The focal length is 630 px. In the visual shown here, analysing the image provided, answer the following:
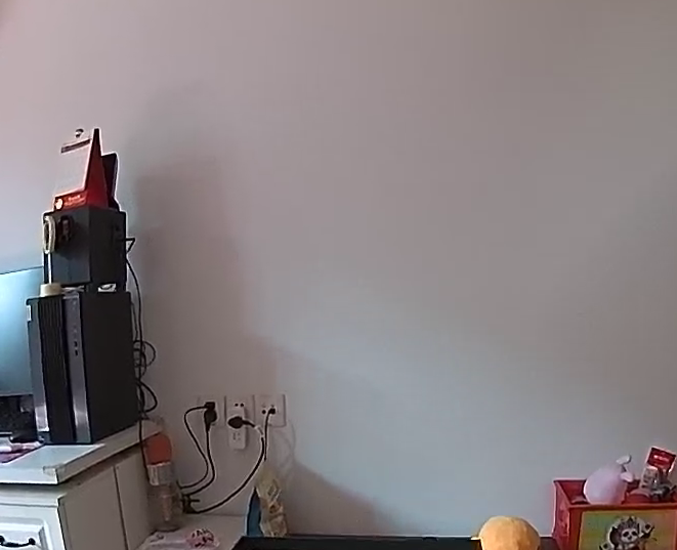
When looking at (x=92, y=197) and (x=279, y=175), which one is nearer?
(x=92, y=197)

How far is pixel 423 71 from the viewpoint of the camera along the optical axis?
64.93 inches

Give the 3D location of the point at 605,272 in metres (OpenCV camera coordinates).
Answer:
(0.678, -0.029, 1.529)

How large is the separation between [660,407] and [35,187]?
75.69 inches

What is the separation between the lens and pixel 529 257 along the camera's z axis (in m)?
1.564

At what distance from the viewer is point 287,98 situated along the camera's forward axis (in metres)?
1.701

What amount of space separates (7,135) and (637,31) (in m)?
1.913

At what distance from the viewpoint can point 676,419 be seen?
1.465 m

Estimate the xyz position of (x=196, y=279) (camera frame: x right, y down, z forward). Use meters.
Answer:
(-0.385, 0.000, 1.700)

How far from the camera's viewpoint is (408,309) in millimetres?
1602

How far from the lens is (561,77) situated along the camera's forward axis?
158.9 centimetres

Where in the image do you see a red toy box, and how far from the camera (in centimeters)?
(620, 535), 127.7 centimeters

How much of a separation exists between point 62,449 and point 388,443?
0.823 m

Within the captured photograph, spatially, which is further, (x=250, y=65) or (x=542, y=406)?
(x=250, y=65)

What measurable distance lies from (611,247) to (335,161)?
748 mm

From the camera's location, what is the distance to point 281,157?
1689mm

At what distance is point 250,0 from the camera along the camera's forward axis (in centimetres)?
174.8

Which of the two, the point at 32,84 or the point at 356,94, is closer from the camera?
the point at 356,94
